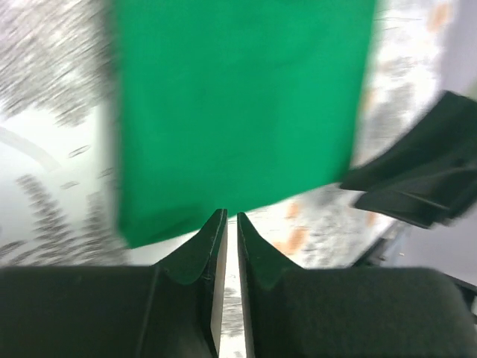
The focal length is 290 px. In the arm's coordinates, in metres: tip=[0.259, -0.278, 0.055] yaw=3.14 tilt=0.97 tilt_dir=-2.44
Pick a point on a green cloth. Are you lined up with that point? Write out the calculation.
Green cloth: at (238, 112)
Going straight down, the gripper lands at: (187, 200)
Offset right in the image ≈ 0.041 m
Offset up in the image ≈ 0.048 m
Image right, in the arm's axes = (cos(yaw), sin(yaw)) = (cos(3.14), sin(3.14)) = (-1.000, 0.002)
Image up, in the arm's axes = (-sin(yaw), cos(yaw)) = (-0.002, -1.000)
Move = offset right × image right + offset up × image up = 0.041 × (-1.000, 0.002) + 0.048 × (-0.002, -1.000) = (-0.041, -0.048) m
Goal = tip + move = (0.259, -0.278) + (-0.041, -0.048) = (0.218, -0.326) m
Length of the move = √((-0.041)² + (-0.048)²) = 0.063 m
Lined up (within 0.02 m)? 0.063 ≥ 0.02, so no
